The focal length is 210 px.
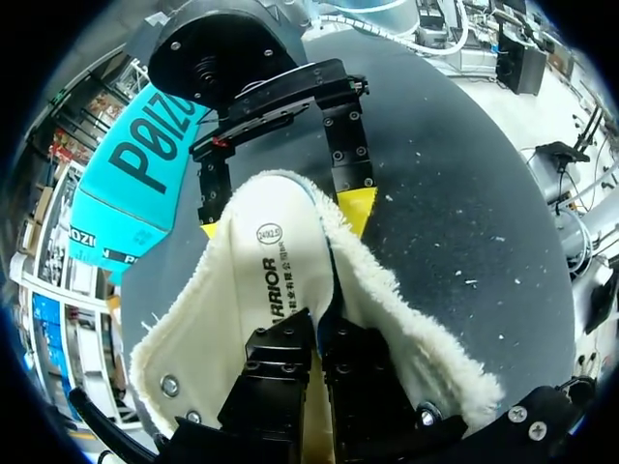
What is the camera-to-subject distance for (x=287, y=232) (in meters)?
0.10

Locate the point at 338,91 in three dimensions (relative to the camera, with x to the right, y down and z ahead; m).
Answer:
(0.012, -0.071, 0.080)

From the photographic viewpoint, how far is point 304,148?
0.18 metres

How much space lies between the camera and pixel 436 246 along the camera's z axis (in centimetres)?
11.0

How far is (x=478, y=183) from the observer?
0.354 ft

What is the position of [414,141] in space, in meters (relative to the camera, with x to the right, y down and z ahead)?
(0.080, -0.077, 0.137)

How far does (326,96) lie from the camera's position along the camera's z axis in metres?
0.08

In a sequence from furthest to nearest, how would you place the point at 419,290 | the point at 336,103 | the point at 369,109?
the point at 369,109 > the point at 419,290 > the point at 336,103

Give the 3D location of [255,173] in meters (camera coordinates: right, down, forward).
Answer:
(-0.059, -0.064, 0.192)

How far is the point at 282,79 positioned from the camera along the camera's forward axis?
0.08 metres

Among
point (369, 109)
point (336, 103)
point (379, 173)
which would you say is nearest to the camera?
point (336, 103)

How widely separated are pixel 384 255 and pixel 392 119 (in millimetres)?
124

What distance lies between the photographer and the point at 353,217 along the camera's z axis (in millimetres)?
98

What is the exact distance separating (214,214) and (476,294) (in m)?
0.17

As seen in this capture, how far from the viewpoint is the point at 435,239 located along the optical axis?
0.11m

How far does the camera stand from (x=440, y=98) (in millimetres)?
140

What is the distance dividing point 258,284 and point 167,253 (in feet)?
0.66

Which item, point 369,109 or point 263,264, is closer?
point 263,264

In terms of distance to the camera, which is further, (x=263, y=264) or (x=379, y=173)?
(x=379, y=173)

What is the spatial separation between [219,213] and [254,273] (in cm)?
5.1

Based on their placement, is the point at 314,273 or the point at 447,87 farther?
the point at 447,87

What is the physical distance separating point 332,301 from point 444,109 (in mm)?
192

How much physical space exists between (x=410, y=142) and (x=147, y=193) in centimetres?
30.0
